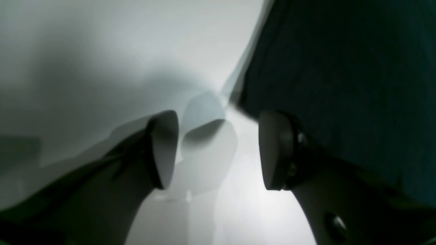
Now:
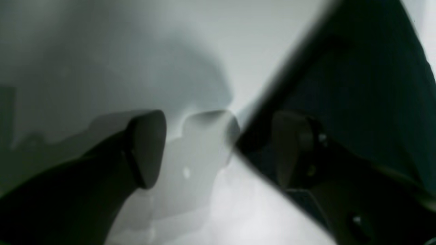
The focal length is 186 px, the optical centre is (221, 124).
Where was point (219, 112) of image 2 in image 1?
moved
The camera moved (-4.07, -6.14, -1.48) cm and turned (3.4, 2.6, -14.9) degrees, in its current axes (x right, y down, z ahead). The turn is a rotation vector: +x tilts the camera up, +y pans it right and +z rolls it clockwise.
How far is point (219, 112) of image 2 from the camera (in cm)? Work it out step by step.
In image 1: it moved, so can't triangulate
Depth ≈ 13.2 cm
